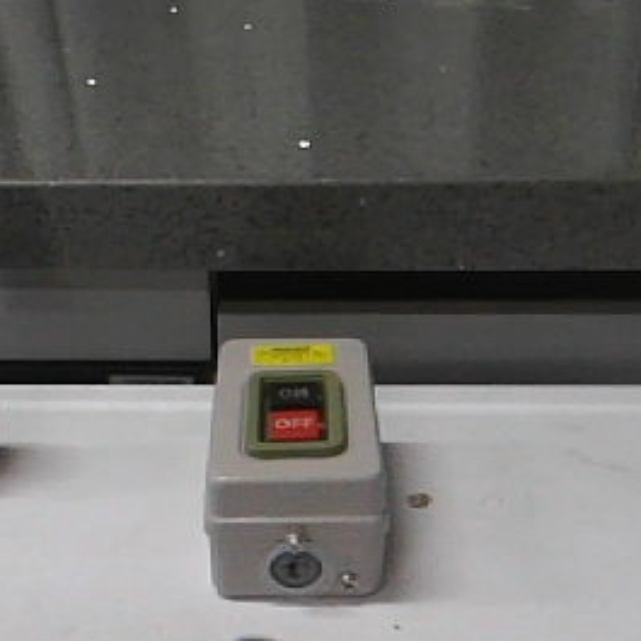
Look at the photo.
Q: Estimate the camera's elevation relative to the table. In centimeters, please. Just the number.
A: 24.9
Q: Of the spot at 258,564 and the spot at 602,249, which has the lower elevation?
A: spot at 258,564
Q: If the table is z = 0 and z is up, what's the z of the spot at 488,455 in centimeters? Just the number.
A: 0.0
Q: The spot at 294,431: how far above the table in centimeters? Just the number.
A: 5.1
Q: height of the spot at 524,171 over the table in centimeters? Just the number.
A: 9.5
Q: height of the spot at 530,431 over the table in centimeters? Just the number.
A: 0.0
